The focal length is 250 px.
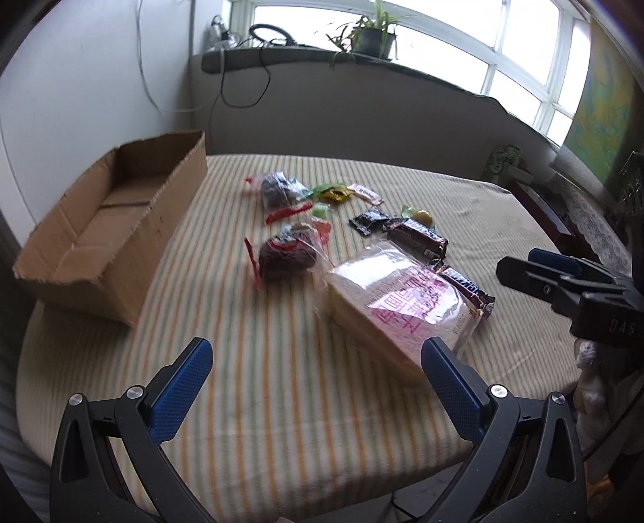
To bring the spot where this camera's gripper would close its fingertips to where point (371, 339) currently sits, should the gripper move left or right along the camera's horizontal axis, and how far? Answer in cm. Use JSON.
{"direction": "right", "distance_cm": 3.5}

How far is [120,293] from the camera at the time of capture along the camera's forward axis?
13.4 cm

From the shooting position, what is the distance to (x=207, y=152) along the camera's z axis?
2.259ft

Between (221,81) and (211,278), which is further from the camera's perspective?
(221,81)

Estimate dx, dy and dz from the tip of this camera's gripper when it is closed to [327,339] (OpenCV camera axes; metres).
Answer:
(0.007, 0.018, 0.045)

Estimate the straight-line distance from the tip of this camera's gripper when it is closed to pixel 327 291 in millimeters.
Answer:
46

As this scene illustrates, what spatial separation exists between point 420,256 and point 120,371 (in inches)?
11.87

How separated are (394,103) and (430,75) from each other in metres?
0.17

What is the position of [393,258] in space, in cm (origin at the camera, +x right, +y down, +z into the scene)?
(6.1, -0.7, 19.2)

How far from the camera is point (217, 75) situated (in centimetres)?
50.8

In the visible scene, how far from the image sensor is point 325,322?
185mm

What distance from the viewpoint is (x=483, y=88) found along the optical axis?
107.1 cm

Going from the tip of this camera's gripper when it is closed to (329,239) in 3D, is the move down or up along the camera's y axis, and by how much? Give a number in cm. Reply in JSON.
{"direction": "up", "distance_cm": 6.2}

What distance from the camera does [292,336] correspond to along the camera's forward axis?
0.17 m

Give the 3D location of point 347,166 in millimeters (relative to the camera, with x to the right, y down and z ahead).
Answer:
(47, -159, 365)

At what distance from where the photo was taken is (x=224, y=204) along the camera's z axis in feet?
0.88

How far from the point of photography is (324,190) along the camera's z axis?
0.944ft

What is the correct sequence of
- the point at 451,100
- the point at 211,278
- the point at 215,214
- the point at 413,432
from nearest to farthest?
the point at 413,432 < the point at 211,278 < the point at 215,214 < the point at 451,100

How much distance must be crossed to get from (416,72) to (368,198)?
1.978 ft

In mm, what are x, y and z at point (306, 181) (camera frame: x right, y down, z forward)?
(-15, -115, 318)

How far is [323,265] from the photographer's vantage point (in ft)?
0.72

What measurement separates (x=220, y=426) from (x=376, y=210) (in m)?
0.27

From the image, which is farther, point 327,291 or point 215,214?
point 215,214

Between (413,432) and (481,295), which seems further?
(481,295)

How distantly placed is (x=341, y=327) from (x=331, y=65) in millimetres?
701

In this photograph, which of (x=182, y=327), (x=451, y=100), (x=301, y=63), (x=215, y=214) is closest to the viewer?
(x=182, y=327)

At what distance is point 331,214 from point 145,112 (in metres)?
0.47
